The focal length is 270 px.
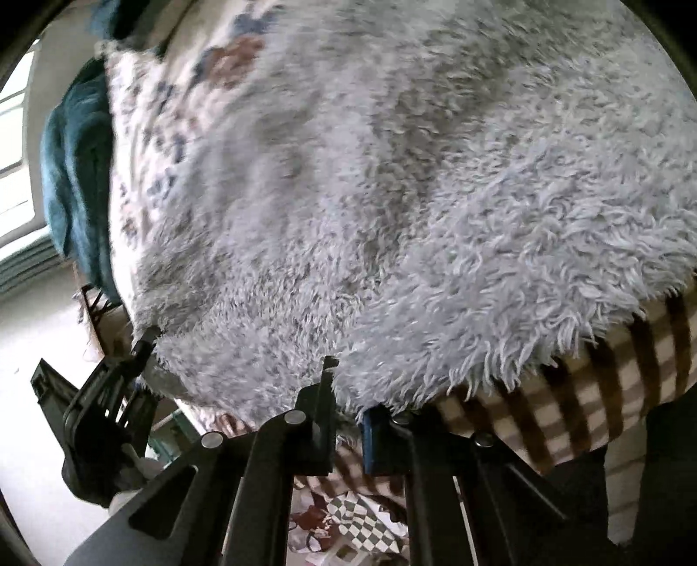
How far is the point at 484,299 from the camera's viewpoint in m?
0.08

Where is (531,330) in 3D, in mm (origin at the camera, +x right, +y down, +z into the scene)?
(60, 10, 72)

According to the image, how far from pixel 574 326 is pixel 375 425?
0.237 ft

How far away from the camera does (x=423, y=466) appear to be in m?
0.06

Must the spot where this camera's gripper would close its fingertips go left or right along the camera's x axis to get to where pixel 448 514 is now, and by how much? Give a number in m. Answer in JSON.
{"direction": "right", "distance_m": 0.020}

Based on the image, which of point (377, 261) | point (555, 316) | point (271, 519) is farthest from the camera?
point (377, 261)

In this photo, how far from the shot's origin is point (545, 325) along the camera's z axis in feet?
0.23

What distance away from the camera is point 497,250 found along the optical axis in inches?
3.20

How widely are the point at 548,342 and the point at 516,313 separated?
1.5cm

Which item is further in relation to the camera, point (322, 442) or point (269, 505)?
point (322, 442)

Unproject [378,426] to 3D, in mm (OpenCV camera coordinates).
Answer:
(9, 39, 74)

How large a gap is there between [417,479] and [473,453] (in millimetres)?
19

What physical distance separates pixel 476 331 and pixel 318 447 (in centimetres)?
6.3

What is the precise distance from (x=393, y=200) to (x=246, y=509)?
0.12 meters

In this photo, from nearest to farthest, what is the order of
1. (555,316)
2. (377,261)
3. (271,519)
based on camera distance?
1. (271,519)
2. (555,316)
3. (377,261)

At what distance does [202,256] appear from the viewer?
0.17 metres

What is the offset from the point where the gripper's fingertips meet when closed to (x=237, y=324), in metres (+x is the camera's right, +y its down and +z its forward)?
(-0.071, -0.021, 0.023)

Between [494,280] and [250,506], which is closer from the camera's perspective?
[250,506]

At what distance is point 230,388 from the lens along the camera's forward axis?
5.80 inches

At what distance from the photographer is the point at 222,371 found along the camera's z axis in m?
0.15

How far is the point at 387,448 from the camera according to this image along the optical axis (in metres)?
0.07

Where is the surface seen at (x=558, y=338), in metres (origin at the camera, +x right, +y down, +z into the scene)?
(0.068, 0.013, 0.066)

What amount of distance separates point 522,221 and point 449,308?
4.2 centimetres

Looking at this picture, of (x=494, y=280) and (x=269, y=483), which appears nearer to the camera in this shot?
(x=269, y=483)

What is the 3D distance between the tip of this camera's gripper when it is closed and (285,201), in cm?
9.9

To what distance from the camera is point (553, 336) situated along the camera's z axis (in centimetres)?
6.7
